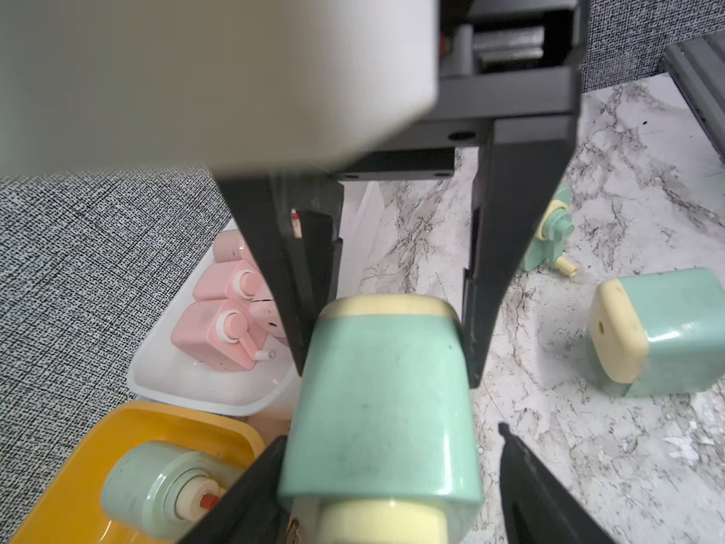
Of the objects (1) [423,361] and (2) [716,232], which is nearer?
(1) [423,361]

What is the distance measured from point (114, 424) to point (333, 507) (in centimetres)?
37.6

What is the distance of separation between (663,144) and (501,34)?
423 millimetres

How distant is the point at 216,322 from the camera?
0.34 meters

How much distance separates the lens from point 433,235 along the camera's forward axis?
0.39 meters

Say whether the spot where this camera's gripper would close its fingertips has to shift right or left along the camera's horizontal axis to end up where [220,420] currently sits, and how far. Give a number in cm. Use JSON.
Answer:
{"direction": "left", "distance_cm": 12.4}

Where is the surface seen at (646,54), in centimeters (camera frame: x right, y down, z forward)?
(44.7, -32.1, 44.0)

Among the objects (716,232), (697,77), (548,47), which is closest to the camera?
(548,47)

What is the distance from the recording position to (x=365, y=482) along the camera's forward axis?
0.07m

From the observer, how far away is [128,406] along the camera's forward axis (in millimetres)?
329

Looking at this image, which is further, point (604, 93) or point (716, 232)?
point (604, 93)

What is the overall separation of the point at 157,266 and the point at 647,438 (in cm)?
64.3

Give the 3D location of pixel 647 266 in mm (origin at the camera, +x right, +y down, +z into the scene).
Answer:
(262, -5, 254)

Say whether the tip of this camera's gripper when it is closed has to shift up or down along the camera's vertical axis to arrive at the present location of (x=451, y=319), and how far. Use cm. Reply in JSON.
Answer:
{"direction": "up", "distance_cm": 3.7}

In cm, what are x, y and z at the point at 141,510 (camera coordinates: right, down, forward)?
(-15.6, 15.9, 22.9)

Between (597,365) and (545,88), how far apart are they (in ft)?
0.74

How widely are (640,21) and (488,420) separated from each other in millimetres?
586

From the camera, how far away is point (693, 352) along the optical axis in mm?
154

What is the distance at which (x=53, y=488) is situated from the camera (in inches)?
12.12

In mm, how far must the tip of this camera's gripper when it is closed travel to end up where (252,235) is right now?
77

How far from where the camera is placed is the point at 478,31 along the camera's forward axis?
7.0 centimetres

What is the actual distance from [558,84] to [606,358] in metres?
0.20

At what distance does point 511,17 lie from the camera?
66 mm

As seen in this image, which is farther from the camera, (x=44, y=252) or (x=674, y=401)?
(x=44, y=252)

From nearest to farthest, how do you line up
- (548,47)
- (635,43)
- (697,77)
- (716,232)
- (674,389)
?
(548,47) < (674,389) < (716,232) < (697,77) < (635,43)

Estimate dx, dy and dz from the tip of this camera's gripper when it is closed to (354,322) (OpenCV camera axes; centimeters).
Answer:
(-1.1, -3.7, 0.2)

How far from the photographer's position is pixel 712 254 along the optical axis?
23.8 cm
